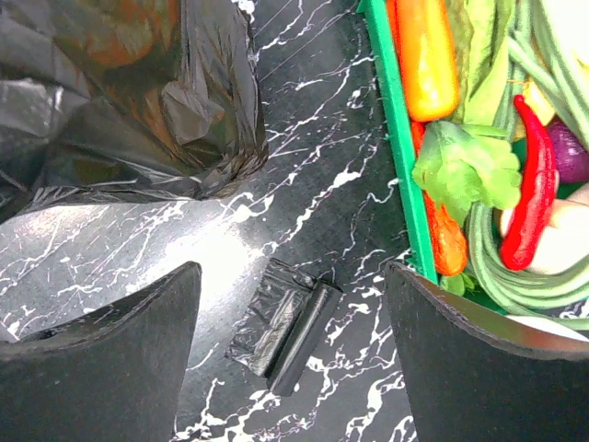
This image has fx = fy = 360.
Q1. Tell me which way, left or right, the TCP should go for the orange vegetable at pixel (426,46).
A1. right

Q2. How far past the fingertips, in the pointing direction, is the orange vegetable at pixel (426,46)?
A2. 21 cm

